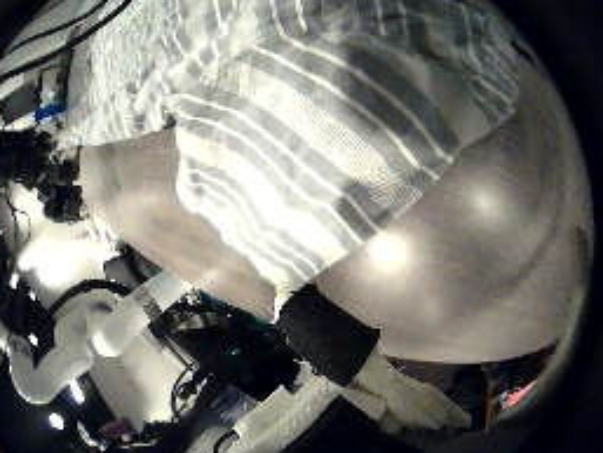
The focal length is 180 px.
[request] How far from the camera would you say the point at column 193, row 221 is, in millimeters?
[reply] Around 187 millimeters.
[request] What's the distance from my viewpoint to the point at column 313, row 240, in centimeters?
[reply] It's 13.4 centimeters away.
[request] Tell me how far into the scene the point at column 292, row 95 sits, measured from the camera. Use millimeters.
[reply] The camera is 93 millimeters from the point at column 292, row 95.
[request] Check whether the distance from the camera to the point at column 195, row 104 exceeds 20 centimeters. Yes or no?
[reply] no
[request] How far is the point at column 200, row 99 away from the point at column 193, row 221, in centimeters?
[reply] Best guess: 13.8 centimeters.
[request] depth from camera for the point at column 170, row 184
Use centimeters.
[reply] Approximately 17.5 centimeters.
